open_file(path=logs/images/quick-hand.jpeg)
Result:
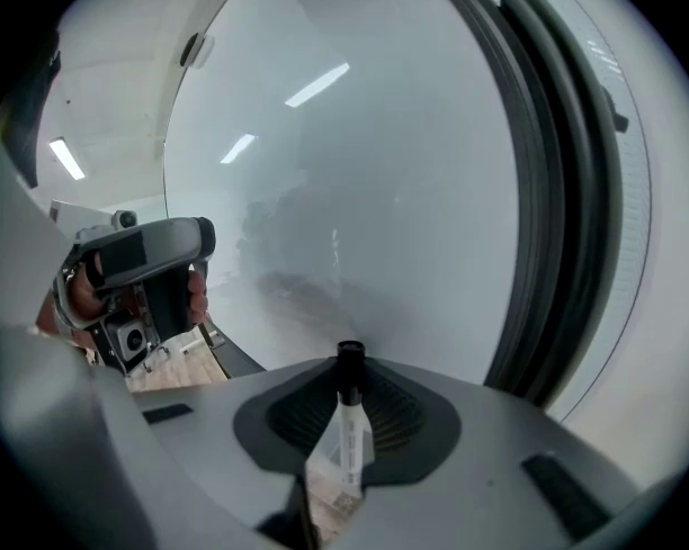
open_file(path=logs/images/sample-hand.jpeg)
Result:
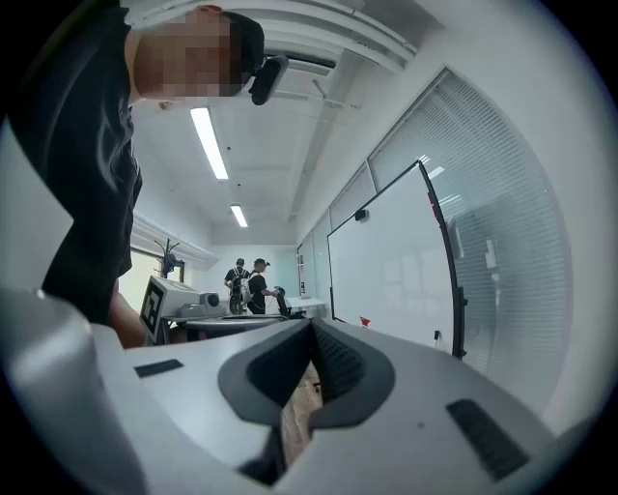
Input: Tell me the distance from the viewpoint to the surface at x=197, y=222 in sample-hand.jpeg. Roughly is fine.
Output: 357 cm
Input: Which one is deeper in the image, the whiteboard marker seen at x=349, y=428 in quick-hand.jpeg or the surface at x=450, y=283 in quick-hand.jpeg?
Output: the whiteboard marker seen at x=349, y=428 in quick-hand.jpeg
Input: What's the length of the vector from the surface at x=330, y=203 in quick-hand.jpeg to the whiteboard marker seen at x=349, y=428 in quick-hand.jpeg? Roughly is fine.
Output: 16 cm
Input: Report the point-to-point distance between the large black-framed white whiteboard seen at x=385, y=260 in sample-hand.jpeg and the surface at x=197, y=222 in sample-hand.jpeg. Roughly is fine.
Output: 471 cm
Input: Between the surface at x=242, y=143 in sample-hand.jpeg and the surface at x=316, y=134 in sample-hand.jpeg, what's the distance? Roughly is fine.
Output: 128 cm
